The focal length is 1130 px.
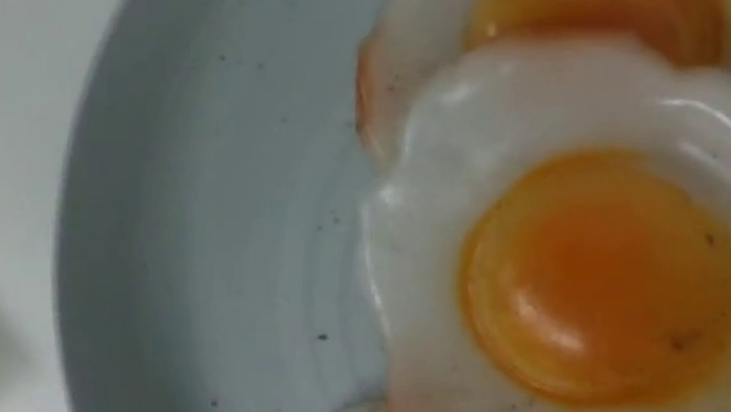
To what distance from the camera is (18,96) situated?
22.1cm

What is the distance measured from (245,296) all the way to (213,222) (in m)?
0.015

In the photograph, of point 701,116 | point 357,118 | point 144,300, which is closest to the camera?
point 701,116

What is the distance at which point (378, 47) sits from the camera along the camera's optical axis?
183 mm

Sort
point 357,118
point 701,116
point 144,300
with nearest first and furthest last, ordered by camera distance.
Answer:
1. point 701,116
2. point 357,118
3. point 144,300

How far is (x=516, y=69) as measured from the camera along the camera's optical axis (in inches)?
6.59

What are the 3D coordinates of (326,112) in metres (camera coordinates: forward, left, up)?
(0.197, 0.007, 0.016)

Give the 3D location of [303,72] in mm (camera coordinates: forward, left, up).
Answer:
(197, 11, 23)

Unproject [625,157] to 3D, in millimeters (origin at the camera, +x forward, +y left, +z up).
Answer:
(165, -37, 7)

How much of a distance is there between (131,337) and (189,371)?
13 millimetres

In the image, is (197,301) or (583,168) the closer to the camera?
(583,168)

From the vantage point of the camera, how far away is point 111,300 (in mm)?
206

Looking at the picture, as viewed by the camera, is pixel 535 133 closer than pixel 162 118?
Yes

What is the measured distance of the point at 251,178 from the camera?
0.203 m

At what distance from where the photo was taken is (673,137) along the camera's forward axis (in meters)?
0.164

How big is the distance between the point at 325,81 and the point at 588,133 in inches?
2.01

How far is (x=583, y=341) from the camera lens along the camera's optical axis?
16.6 cm

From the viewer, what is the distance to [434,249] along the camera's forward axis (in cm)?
17.5

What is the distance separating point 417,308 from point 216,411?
0.178 feet

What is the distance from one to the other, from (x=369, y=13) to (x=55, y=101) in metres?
0.068

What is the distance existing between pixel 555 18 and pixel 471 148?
23 millimetres

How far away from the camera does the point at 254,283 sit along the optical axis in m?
0.205

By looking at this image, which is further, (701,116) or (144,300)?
(144,300)
